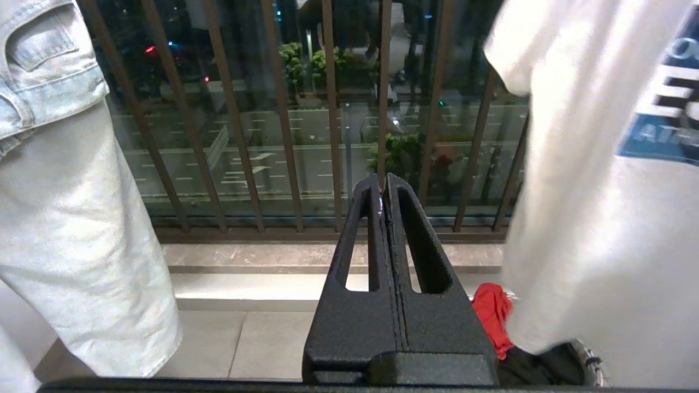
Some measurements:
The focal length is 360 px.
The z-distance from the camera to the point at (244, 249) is 45.2in.
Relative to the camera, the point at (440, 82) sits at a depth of 33.7in.
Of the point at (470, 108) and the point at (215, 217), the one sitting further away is the point at (215, 217).
